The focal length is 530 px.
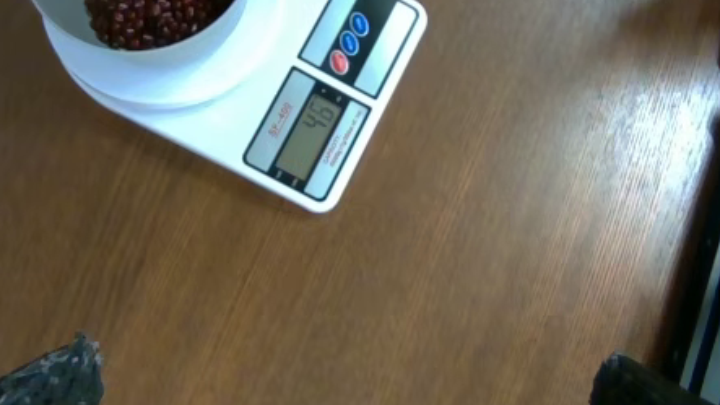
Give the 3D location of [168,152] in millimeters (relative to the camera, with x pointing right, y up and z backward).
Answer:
(-123, 32, -336)

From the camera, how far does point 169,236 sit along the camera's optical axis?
327 millimetres

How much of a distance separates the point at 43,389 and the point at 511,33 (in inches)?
13.81

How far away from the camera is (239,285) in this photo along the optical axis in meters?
0.325

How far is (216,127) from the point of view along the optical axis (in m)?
0.315

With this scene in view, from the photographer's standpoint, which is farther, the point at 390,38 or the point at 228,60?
the point at 390,38

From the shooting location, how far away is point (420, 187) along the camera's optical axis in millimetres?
340

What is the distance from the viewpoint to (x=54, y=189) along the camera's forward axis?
32.9cm

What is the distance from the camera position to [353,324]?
325mm

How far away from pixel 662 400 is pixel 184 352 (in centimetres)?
28.8

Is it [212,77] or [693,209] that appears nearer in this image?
[212,77]

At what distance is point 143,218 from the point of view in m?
0.329

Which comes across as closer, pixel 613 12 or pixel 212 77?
pixel 212 77

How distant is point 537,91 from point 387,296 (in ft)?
0.556

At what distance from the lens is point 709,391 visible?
312 millimetres

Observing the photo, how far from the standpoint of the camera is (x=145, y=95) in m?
0.301

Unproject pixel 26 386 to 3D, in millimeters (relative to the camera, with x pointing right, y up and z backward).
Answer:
(-48, -26, -75)

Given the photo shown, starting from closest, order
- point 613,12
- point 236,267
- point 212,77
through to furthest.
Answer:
1. point 212,77
2. point 236,267
3. point 613,12

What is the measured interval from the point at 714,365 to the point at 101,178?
1.284 ft

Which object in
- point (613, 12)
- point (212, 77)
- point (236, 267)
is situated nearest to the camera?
point (212, 77)

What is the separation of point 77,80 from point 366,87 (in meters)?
0.175

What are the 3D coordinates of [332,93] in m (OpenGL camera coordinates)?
(-0.017, 0.068, -0.327)

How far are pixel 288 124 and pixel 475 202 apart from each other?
128mm
